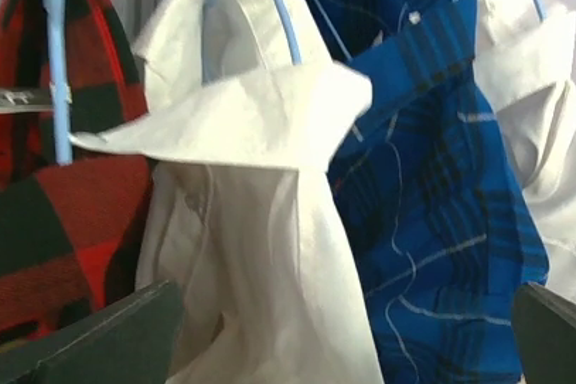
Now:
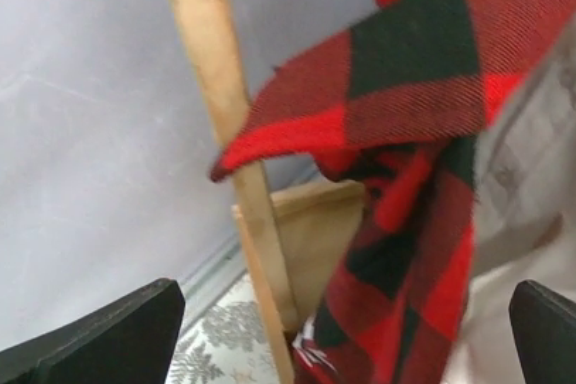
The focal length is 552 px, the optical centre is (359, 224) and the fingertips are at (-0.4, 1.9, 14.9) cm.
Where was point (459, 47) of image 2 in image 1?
[49, 233]
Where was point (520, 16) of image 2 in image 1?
[97, 198]
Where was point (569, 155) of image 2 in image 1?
[212, 262]
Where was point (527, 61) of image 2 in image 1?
[114, 230]
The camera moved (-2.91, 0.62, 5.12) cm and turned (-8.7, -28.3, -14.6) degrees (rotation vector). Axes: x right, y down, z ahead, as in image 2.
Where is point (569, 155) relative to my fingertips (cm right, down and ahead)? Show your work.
Match in image 1: (212, 262)
Lens distortion: small
Corrected for the turn = (212, 262) rotated by (8.7, 28.3, 14.6) degrees = (494, 174)
Parallax in x = 494 - 569 = -75 px
Pixels from centre = 494 - 359 = 135 px
Depth = (focal length · move right - pixels from centre · move ahead) / parallax = (552 · (-2.91) - 135 · 5.12) / (-75) = (-1606.32 - 691.2) / (-75) = -2297.52 / (-75) = 30.6 cm
Right of the camera = (x - centre x) · depth / focal length = (569 - 359) · 30.6 / 552 = 11.6 cm
Down from the camera = (y - centre y) · depth / focal length = (155 - 224) · 30.6 / 552 = -3.8 cm
Offset = (right, down, depth) - fingertips = (11.6, -3.8, 30.6) - (-0.4, 1.9, 14.9) = (12.0, -5.7, 15.7) cm
Would closing now pinch that exact spot? no
